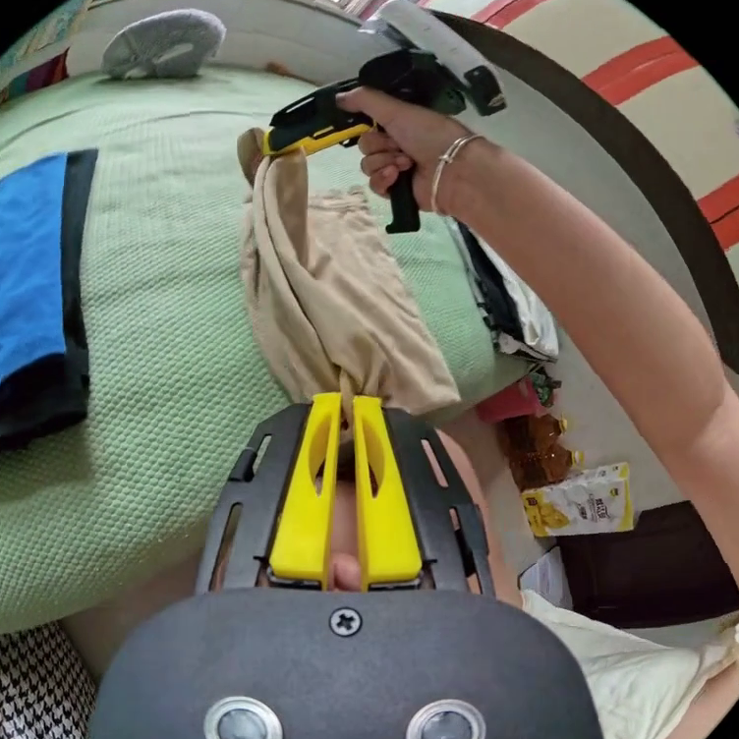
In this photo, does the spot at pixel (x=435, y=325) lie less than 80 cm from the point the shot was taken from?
yes
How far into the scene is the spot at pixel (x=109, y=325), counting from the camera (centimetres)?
approximately 19.8 cm
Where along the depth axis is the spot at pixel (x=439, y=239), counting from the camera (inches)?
approximately 22.5 in
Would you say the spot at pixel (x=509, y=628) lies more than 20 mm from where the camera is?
yes
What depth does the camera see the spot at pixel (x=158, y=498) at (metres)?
approximately 0.179 m
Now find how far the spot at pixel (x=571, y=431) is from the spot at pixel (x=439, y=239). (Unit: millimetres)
approximately 1092 mm
